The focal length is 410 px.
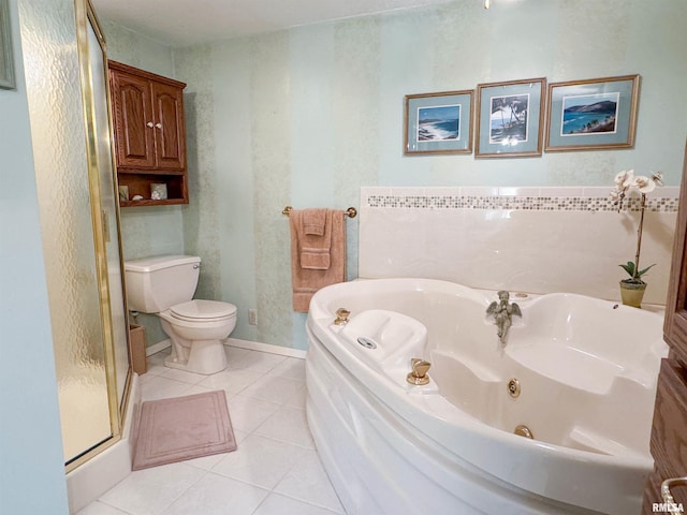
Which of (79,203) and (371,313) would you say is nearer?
(79,203)

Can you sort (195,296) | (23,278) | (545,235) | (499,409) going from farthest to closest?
1. (195,296)
2. (545,235)
3. (499,409)
4. (23,278)

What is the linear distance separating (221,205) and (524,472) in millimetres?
2707

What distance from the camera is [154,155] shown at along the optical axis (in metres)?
2.74

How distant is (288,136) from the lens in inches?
111

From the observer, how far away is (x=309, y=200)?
2.81 metres

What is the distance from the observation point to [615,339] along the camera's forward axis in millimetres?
1852

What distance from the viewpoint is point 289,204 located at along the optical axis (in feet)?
9.45

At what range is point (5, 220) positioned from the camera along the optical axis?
1.00m

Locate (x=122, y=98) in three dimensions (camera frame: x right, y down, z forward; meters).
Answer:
(-1.36, -0.98, 2.50)

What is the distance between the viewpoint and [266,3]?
2365 millimetres

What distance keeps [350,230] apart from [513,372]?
1342 millimetres

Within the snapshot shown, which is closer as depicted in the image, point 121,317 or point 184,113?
point 121,317

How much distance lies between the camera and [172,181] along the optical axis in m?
3.10

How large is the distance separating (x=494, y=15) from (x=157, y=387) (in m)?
2.96

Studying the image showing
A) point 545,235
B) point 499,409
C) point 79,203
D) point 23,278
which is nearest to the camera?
point 23,278

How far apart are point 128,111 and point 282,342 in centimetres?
188

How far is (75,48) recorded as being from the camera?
154cm

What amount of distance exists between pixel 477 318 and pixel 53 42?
84.7 inches

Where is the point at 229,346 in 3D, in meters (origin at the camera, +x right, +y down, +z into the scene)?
(-0.91, 0.71, 3.24)

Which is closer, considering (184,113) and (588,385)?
(588,385)

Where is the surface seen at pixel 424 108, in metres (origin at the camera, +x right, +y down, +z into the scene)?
(0.49, -0.89, 2.43)

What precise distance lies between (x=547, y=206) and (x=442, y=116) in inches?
31.2
